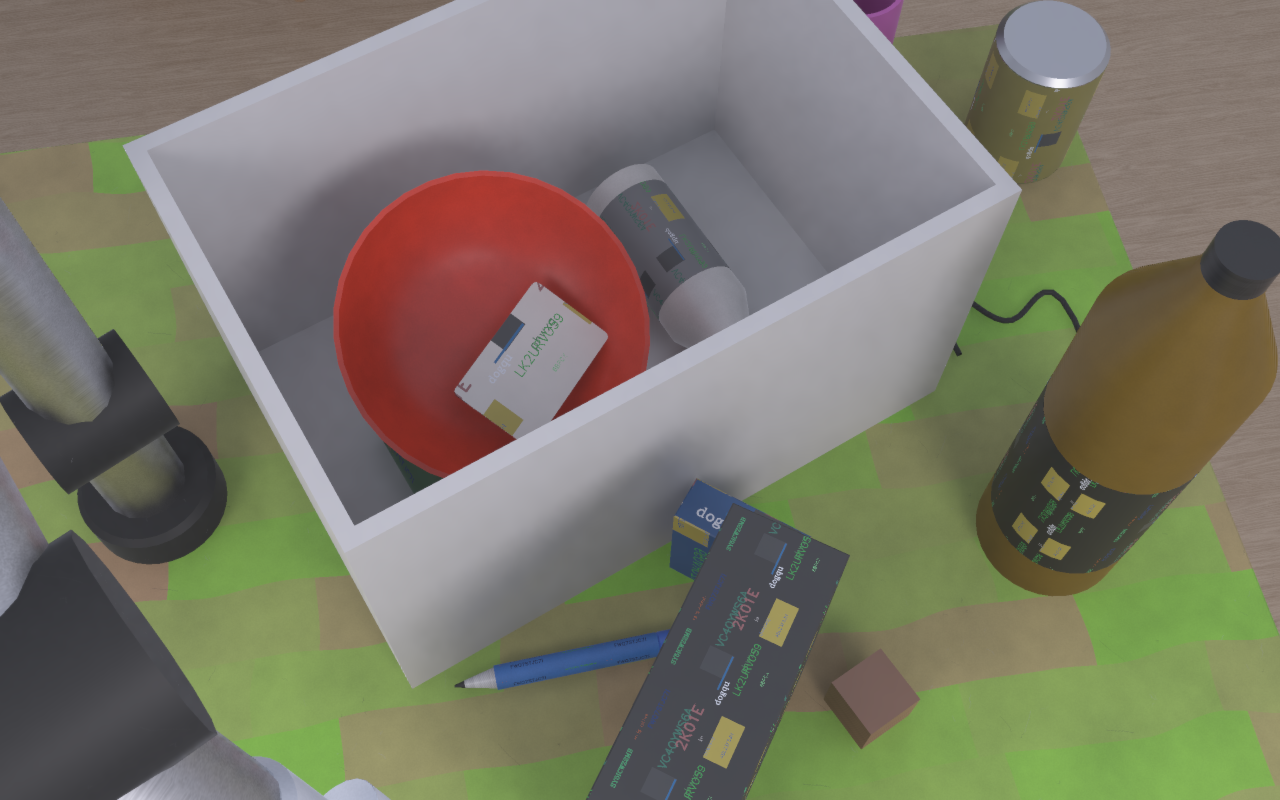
As for the bottle @ (1134,412) and the bowl @ (460,297), the farther away is the bowl.
As for the spot at (1047,425) and the can @ (1037,86), the farther away is the can @ (1037,86).
As for the spot at (381,14) and the card @ (531,363), the farther away is the spot at (381,14).
As for the spot at (490,630) and the spot at (1238,369), the farther away is the spot at (490,630).
